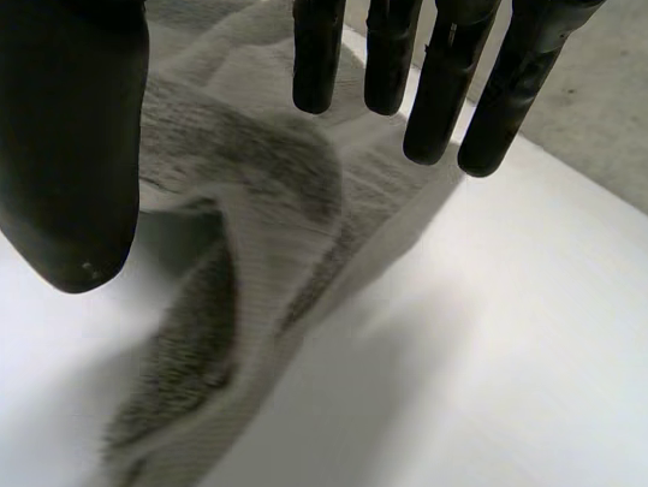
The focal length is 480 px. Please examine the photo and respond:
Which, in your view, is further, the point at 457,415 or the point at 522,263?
the point at 522,263

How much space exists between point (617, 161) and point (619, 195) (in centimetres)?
4.3

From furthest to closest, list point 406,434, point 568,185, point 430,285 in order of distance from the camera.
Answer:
point 568,185 → point 430,285 → point 406,434

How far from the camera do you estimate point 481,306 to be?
377mm

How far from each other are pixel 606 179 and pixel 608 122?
0.238 feet

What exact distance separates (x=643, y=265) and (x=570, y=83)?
255mm

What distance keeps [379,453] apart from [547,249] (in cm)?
27.8

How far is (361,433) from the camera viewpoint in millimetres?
280

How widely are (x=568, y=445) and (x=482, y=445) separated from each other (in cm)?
6.4

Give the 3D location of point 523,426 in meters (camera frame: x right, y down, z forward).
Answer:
(0.131, 0.120, 0.314)

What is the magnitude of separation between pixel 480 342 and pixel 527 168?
300mm

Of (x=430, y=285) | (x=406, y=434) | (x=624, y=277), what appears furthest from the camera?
(x=624, y=277)

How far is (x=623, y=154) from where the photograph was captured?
597mm

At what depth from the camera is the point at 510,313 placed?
1.251 ft

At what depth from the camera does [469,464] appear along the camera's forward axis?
0.939 feet

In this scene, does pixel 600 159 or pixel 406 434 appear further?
pixel 600 159

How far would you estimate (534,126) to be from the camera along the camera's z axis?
2.115 feet

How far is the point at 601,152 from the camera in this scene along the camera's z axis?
1.995 ft

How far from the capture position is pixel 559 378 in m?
0.352

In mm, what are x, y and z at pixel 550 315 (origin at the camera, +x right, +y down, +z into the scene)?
(186, 59, 394)

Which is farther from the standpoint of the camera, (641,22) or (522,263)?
(641,22)

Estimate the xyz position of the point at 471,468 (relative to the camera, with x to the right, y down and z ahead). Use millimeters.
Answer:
(88, 134, 285)

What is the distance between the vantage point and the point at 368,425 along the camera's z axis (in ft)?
0.934
